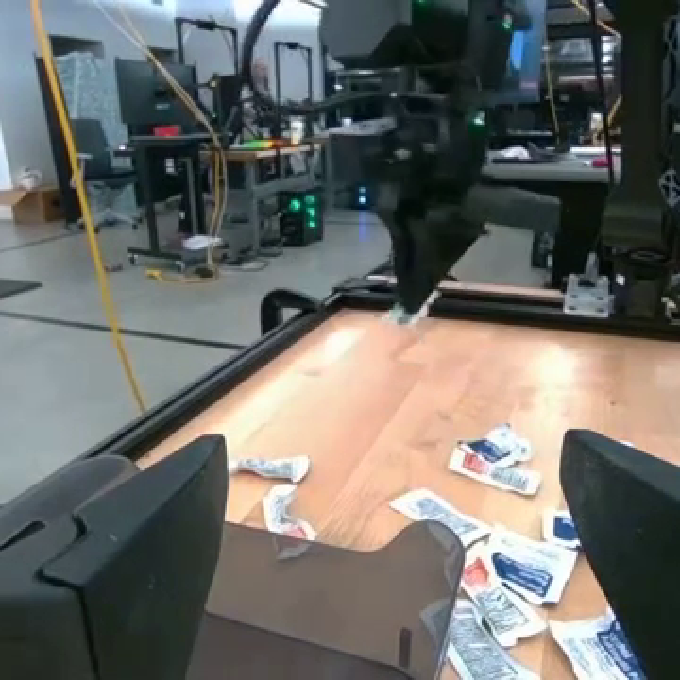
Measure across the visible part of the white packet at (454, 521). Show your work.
True span ~ 5.9 cm
Edges: (403, 496), (483, 536)
Span in the image = sqrt((483 - 403)**2 + (536 - 496)**2) = 89 px
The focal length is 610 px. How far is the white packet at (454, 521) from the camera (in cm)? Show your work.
Depth = focal length * true span / span in the image = 610 * 5.9 / 89 = 40.4 cm
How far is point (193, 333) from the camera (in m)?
3.203
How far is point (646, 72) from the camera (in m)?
0.581
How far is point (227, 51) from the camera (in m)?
4.826
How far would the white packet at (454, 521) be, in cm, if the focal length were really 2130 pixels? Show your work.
Depth = focal length * true span / span in the image = 2130 * 5.9 / 89 = 141.2 cm
